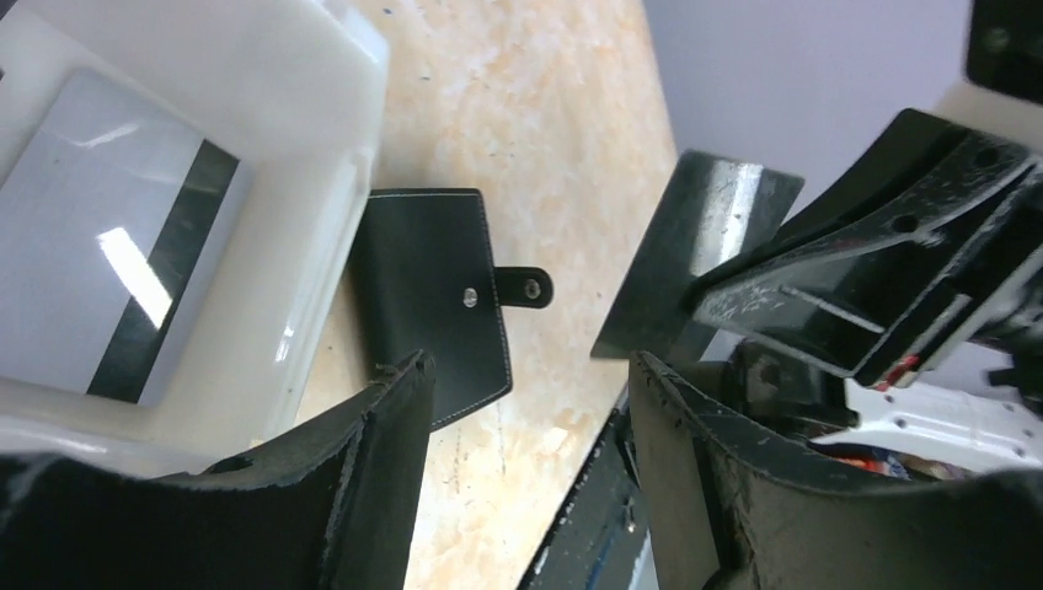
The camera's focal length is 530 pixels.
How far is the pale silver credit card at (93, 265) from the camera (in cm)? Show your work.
True size: about 8.7 cm
Edges: (44, 386), (158, 106)
Size in the image = sqrt((158 - 44)^2 + (386 - 106)^2) = 302 px
Distance from the camera = focal length * true size / size in the image = 530 * 8.7 / 302 = 15.3 cm
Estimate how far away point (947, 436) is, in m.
0.42
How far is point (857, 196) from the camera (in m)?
0.20
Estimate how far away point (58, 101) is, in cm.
14.4
